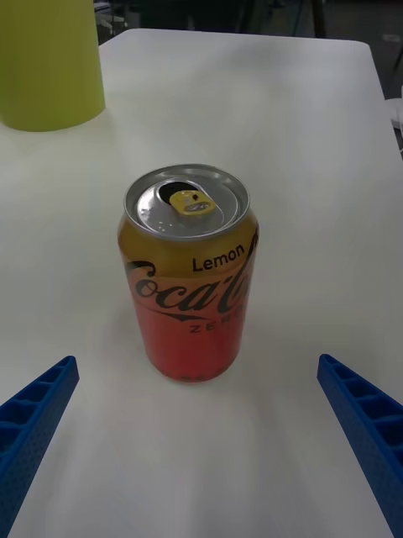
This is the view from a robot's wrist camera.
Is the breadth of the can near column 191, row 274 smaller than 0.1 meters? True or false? true
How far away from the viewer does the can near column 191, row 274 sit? ~0.135 meters
